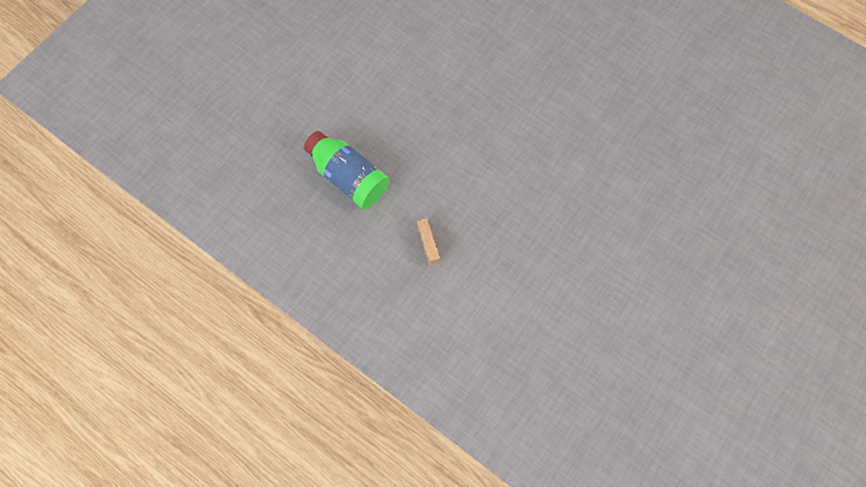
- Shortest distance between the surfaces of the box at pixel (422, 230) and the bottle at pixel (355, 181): 59mm
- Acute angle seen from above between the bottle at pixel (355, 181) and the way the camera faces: 53 degrees
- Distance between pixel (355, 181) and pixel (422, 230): 96mm
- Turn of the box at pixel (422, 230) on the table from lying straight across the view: 73 degrees
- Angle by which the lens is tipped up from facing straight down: 15 degrees
